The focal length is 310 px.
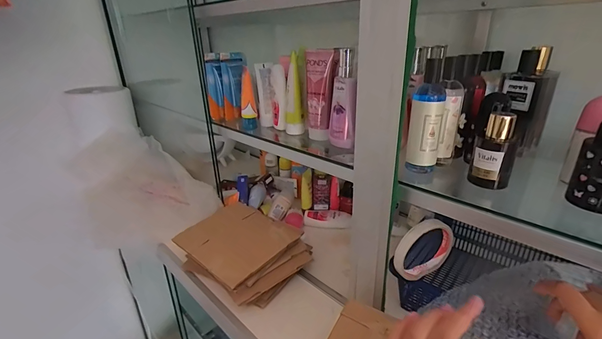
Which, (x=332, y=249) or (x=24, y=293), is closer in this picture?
(x=332, y=249)

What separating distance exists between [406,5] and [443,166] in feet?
0.766

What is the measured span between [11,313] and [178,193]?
0.839 meters

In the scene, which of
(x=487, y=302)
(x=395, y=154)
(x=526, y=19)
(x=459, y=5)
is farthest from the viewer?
(x=526, y=19)

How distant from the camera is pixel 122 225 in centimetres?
110.8

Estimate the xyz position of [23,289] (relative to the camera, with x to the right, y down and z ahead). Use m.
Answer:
(-0.935, 0.405, 1.042)

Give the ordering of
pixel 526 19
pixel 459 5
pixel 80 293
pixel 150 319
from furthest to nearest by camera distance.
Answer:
pixel 150 319
pixel 80 293
pixel 526 19
pixel 459 5

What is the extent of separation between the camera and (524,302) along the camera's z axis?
407 mm

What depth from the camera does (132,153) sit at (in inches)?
37.41

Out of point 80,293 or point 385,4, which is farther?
point 80,293

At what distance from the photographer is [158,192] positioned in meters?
0.804

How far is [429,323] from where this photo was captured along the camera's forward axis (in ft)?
0.973

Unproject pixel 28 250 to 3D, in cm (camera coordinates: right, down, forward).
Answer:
(-85.7, 25.5, 97.3)

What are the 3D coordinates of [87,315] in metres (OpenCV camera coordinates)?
(-0.864, 0.589, 1.249)

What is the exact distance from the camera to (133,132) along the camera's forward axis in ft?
3.482

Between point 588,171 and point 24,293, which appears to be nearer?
point 588,171

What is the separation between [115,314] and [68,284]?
267mm

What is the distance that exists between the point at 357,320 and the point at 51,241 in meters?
1.087

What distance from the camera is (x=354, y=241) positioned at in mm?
459

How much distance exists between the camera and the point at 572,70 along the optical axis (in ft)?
2.255

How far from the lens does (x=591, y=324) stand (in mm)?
305

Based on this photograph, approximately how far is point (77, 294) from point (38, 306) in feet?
0.379

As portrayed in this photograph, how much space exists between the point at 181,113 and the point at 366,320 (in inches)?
36.84
